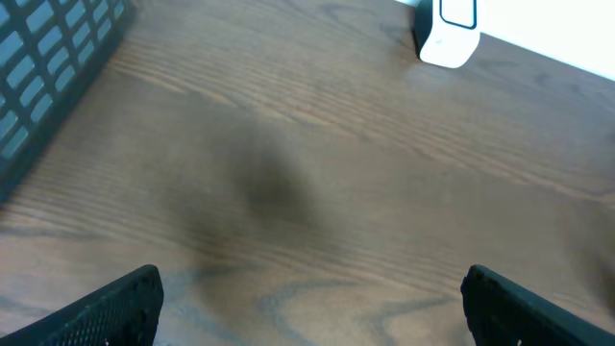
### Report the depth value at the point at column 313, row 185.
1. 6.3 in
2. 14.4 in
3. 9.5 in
2. 14.4 in

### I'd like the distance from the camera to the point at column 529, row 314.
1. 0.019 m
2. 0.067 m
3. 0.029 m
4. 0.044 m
2. 0.067 m

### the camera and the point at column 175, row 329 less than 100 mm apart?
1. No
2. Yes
1. No

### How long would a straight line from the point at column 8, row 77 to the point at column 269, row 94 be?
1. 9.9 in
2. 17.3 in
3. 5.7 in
1. 9.9 in

